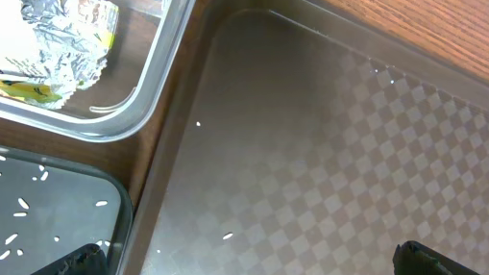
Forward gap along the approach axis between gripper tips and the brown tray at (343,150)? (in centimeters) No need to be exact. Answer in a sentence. The brown tray at (343,150) is 14 cm ahead.
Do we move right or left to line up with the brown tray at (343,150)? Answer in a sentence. That's right.
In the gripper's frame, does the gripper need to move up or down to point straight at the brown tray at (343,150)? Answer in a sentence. It's down.
